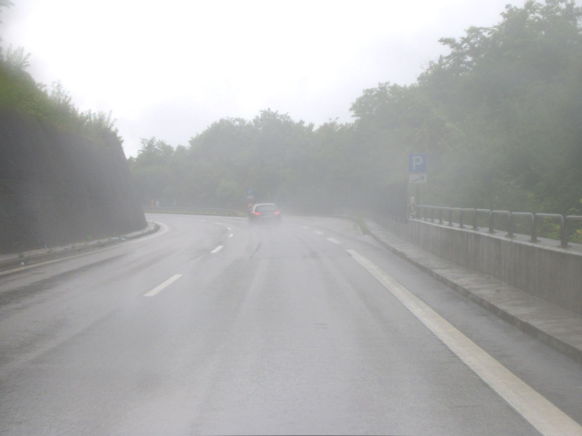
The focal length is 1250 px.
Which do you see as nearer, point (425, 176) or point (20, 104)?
point (425, 176)

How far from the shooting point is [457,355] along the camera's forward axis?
3829cm

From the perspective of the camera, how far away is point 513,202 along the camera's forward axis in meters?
43.5

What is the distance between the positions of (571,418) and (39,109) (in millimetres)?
40164

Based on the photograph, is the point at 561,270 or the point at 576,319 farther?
the point at 561,270

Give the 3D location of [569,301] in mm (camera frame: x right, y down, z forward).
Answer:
(3437, 1024, 15390)

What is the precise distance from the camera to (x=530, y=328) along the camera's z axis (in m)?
14.3

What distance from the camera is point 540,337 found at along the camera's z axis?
13.3m

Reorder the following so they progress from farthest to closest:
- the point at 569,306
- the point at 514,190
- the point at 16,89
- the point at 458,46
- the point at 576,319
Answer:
the point at 16,89 → the point at 514,190 → the point at 458,46 → the point at 569,306 → the point at 576,319

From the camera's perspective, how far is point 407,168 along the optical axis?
38.4 m

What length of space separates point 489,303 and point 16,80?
67.5ft

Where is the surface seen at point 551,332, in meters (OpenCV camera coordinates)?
(2.77, 1.22, 13.23)

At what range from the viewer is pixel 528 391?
9.90 metres

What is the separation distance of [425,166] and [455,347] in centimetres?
564

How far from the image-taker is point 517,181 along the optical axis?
43054 millimetres

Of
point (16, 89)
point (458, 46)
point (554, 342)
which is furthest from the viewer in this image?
point (16, 89)

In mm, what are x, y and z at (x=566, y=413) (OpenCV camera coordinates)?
(1976, 1396, 8928)

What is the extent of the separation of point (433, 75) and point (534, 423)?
30461 millimetres

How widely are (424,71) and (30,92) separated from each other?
15336 mm

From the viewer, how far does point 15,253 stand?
3386 centimetres

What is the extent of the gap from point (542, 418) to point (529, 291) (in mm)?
9207

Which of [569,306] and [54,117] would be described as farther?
[54,117]

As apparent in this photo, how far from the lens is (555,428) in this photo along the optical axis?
8.32 metres
